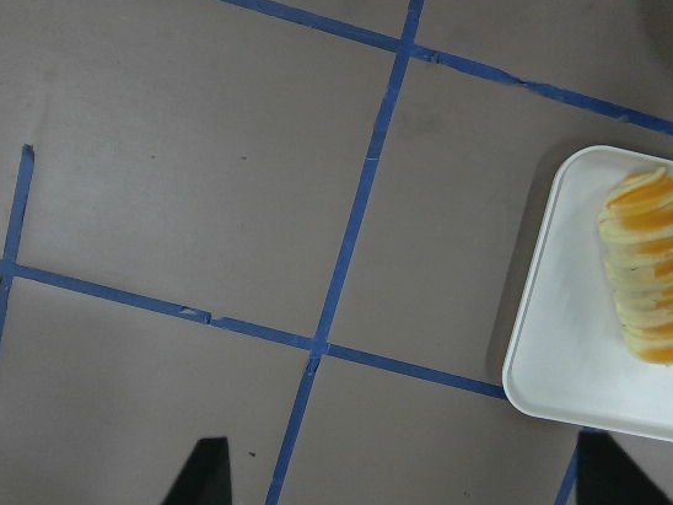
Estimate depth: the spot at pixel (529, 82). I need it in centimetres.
About 41.8 cm.
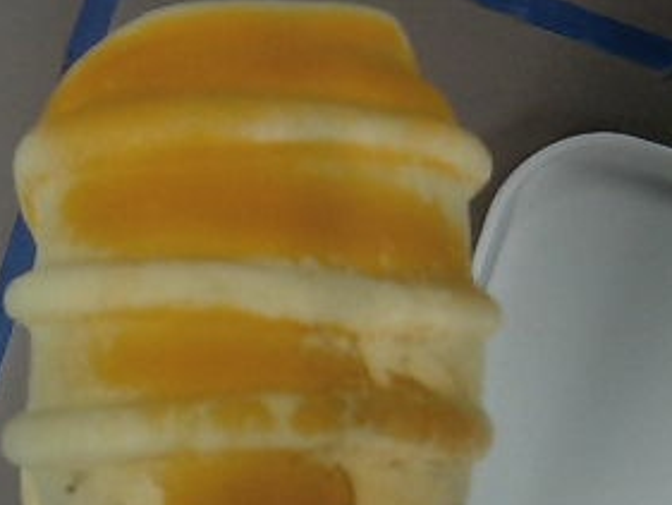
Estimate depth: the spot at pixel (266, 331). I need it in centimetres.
About 14.3 cm.
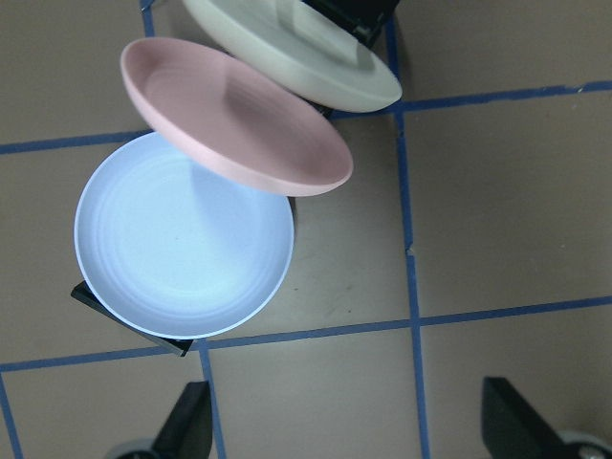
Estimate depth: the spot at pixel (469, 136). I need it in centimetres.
About 46.7 cm.
